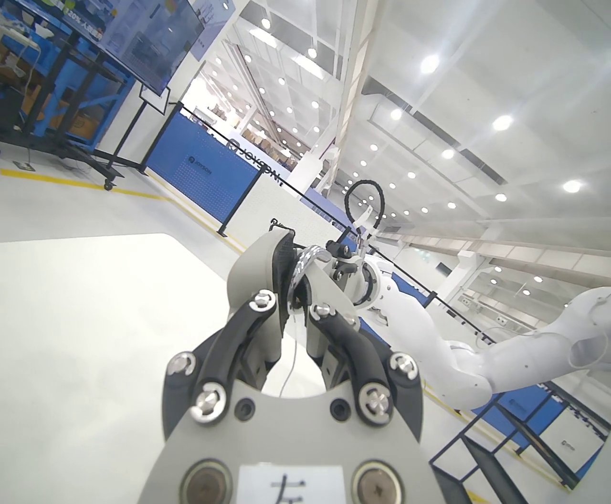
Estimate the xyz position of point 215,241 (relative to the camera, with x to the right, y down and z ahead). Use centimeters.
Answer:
(-101.6, -12.7, 286.2)

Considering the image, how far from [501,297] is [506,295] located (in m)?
0.113

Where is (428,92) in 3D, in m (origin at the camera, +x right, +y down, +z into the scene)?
(1.795, -2.176, 2.980)

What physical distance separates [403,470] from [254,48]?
591.4 centimetres

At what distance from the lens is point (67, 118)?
1.818 meters

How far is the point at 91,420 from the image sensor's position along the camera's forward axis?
0.681ft

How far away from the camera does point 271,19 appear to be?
341.1 centimetres

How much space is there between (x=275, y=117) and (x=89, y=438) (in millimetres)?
6676

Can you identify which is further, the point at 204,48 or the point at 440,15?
the point at 204,48

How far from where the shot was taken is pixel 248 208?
3055mm

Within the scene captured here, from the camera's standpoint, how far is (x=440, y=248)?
5.619m

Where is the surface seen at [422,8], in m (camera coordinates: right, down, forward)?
(1.312, -2.534, 2.137)

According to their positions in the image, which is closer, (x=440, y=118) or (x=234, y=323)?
(x=234, y=323)

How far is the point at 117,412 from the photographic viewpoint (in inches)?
9.05

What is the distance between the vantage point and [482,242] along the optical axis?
5005 millimetres

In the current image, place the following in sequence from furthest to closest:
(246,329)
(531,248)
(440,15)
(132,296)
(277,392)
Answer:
1. (531,248)
2. (440,15)
3. (277,392)
4. (132,296)
5. (246,329)

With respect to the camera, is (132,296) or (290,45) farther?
(290,45)

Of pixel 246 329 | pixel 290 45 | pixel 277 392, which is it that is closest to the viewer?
pixel 246 329

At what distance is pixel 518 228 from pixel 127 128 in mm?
6355

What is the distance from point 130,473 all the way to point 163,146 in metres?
3.623

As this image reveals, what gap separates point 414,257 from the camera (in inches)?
228.36

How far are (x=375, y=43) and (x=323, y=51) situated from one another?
89.4cm

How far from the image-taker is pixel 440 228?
18.920ft
